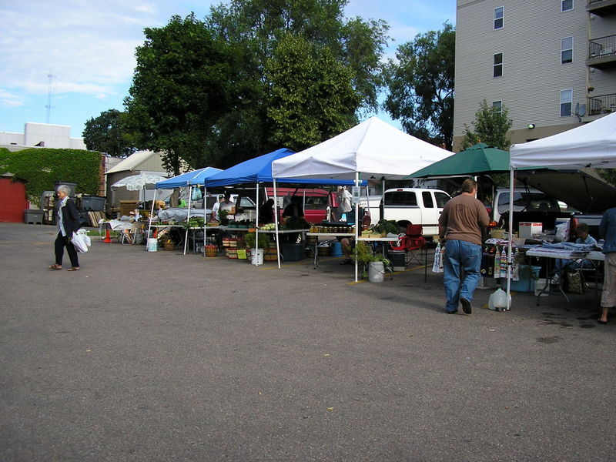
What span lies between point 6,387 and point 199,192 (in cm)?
1520

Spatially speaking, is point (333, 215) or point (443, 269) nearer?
point (443, 269)

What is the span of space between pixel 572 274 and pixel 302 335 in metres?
5.33

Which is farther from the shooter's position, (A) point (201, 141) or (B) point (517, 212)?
(A) point (201, 141)

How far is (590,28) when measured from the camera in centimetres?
2650

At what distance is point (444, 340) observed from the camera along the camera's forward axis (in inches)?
236

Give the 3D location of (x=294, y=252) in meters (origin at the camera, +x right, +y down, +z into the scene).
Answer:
(-0.36, 0.56, 14.02)

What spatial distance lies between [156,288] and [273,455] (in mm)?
6898

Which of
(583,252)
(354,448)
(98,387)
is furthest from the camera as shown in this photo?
(583,252)

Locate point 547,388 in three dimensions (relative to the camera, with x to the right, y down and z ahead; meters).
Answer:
(2.02, 1.33, 4.46)

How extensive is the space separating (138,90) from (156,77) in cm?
151

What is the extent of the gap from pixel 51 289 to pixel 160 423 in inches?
268

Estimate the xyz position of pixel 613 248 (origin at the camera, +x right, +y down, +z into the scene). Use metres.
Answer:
(3.78, 0.21, 6.53)

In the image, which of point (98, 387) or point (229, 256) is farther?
point (229, 256)

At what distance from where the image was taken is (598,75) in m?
26.5

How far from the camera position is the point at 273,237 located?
46.6ft

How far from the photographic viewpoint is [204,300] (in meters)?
8.48

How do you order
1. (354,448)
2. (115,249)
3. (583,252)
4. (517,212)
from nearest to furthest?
(354,448), (583,252), (517,212), (115,249)

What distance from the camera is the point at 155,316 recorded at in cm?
734

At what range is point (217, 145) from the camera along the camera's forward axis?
33.0 m

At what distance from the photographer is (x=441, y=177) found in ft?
34.2

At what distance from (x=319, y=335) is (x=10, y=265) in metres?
10.1

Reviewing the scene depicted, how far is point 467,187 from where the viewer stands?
7.45 m
